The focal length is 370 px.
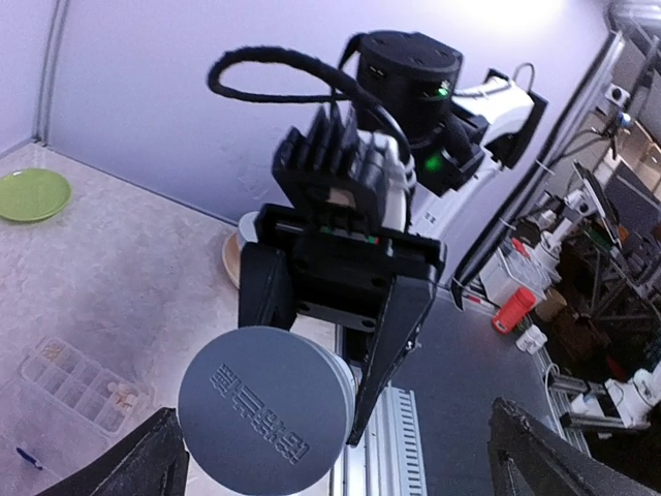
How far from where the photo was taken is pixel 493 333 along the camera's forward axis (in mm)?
753

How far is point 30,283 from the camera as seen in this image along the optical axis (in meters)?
0.36

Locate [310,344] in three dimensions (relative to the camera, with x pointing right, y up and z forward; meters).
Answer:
(-0.006, -0.026, 0.098)

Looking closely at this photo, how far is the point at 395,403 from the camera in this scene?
1.588 ft

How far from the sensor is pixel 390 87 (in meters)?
0.19

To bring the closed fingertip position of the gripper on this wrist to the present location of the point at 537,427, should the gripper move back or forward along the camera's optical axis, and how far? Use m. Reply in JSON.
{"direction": "back", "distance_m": 0.022}

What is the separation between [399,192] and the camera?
0.552 feet

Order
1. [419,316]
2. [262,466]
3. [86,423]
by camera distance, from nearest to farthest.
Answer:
[262,466]
[419,316]
[86,423]

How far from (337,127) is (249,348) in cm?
6.9

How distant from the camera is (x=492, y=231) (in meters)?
0.73

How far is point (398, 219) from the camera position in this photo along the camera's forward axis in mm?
181

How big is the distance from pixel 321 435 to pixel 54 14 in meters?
0.84

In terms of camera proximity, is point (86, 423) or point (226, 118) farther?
point (226, 118)

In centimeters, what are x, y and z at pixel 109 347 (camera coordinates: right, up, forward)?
(-25.8, -11.5, 36.0)

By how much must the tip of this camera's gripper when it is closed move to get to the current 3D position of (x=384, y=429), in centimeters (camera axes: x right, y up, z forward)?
(6.9, -18.8, 34.6)

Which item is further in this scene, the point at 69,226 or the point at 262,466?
the point at 69,226

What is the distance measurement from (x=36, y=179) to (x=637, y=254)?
4.31 metres

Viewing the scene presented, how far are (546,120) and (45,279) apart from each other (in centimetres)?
88.2

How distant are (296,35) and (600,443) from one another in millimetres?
1046

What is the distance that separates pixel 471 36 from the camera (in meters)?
0.53

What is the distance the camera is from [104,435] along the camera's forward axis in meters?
0.28

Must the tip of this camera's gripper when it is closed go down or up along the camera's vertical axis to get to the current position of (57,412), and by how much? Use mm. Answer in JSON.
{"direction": "down", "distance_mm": 114}

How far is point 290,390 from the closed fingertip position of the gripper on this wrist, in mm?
18

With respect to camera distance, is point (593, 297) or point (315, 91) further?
point (593, 297)

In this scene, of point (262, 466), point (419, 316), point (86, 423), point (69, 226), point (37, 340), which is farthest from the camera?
point (69, 226)

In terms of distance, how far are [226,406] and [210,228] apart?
56.5 cm

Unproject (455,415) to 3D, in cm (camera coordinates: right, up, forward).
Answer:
(19.4, -26.1, 50.8)
